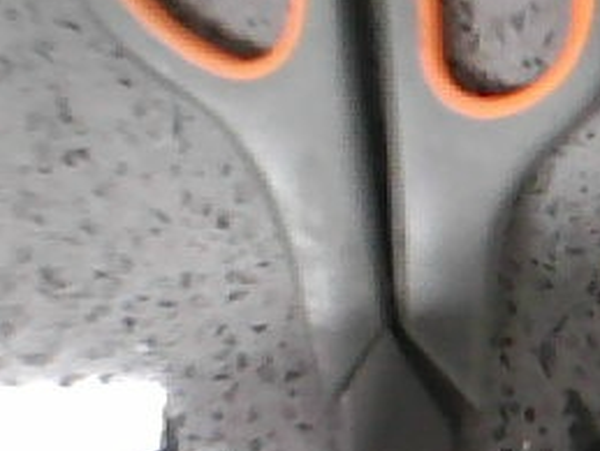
Q: Distance between the spot at pixel 133,91 and the spot at pixel 388,239 please
Give it in cm. Roughly is fine.
A: About 4 cm
Q: please estimate depth for the spot at pixel 536,308
Give it in cm. Roughly is fine.
A: About 16 cm
Q: From this vantage point, how far off is the spot at pixel 133,91? Give it in cm. Roughly is fine.
A: About 17 cm
Q: At what distance from the camera does the spot at pixel 66,345 appear? Give it in cm. Roughly is fine.
A: About 17 cm
Q: Quick one: depth of the spot at pixel 327,24? Give it in cm. Roughly is fine.
A: About 15 cm
